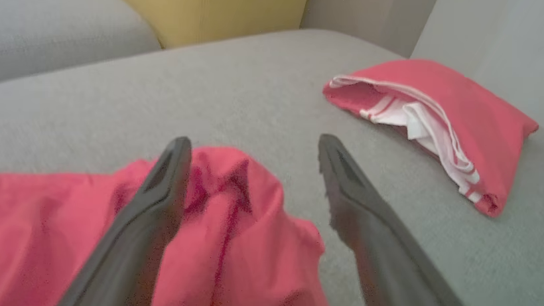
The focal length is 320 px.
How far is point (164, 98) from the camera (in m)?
0.30
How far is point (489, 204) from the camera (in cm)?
25.5
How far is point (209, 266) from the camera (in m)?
0.10
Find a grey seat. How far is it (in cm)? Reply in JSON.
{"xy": [82, 119], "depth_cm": 25.7}
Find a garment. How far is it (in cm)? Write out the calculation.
Position in the image: (409, 94)
Edges: (372, 67), (514, 171)
Size in the image = sqrt((514 - 372)^2 + (171 - 67)^2) = 176 px
True size: about 16.7 cm
Depth = focal length * true size / size in the image = 320 * 16.7 / 176 = 30.4 cm
